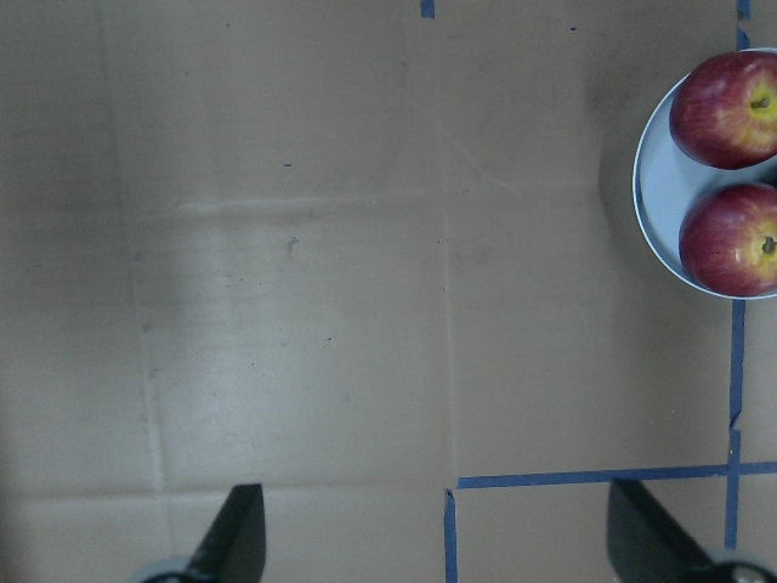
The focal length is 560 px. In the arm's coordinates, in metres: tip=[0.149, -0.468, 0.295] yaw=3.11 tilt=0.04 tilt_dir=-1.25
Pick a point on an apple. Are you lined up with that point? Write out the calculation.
Apple: at (724, 106)
Going straight down, the gripper lands at: (414, 339)
Offset right in the picture: about 0.203 m
Offset up in the picture: about 0.158 m
Picture right, in the arm's axes = (cos(yaw), sin(yaw)) = (cos(3.11), sin(3.11)) = (-1.000, 0.032)
Picture up, in the arm's axes = (-sin(yaw), cos(yaw)) = (-0.032, -1.000)
Move = offset right * picture right + offset up * picture up = 0.203 * (-1.000, 0.032) + 0.158 * (-0.032, -1.000) = (-0.208, -0.152) m
Goal = tip + move = (0.149, -0.468) + (-0.208, -0.152) = (-0.059, -0.620) m
Distance to move = sqrt((-0.208)^2 + (-0.152)^2) = 0.258 m
Lined up (within 0.02 m)? 0.258 >= 0.02, so no
